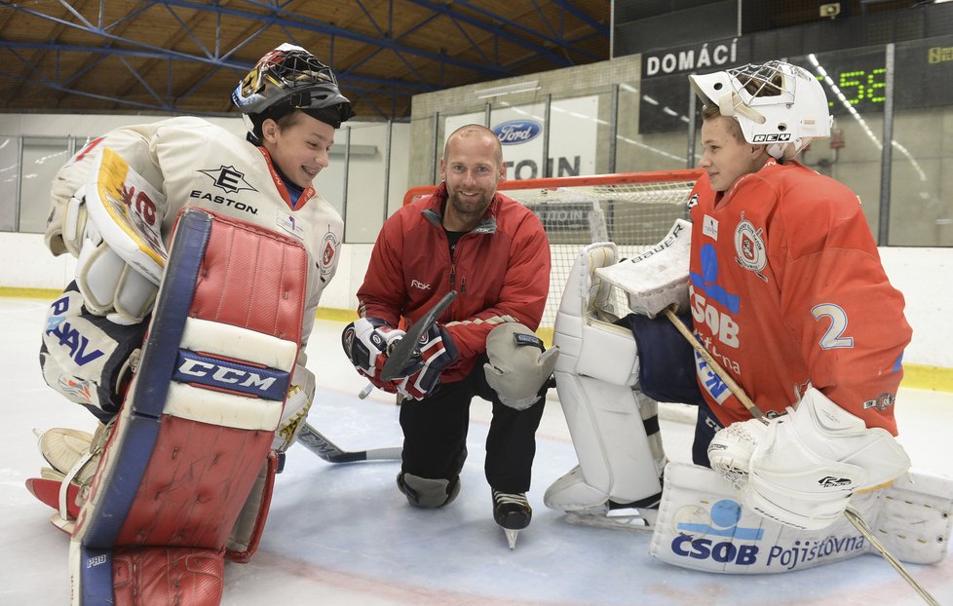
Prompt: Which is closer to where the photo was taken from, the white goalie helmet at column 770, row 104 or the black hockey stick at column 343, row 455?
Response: the white goalie helmet

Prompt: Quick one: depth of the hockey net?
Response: 14.6 feet

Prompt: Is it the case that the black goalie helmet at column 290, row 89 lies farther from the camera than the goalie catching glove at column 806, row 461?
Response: yes

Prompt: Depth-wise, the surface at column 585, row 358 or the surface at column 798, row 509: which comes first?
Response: the surface at column 798, row 509

